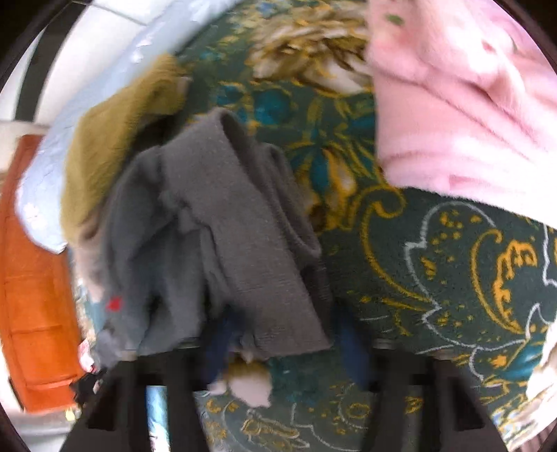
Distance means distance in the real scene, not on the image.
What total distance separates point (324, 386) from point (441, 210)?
160 millimetres

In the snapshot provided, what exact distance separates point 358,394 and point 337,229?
0.134 meters

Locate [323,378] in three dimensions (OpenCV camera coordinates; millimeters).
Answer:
(37, 123, 140)

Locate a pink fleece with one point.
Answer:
(464, 100)

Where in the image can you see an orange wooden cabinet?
(30,296)

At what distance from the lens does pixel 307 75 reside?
16.7 cm

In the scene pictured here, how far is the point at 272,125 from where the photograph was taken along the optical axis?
0.595ft

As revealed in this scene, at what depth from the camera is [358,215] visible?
0.459 ft

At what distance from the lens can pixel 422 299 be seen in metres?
0.113

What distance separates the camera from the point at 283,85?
180mm

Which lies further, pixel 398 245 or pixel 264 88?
pixel 264 88

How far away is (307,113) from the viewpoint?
165 mm

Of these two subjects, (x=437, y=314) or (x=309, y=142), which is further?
(x=309, y=142)

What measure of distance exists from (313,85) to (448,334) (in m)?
0.226

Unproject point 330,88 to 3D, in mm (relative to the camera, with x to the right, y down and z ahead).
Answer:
(44, -119, 156)

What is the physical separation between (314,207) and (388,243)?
0.059m

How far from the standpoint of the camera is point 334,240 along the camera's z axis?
147mm

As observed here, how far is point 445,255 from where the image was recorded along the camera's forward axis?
0.354ft

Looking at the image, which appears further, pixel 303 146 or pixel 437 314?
pixel 303 146
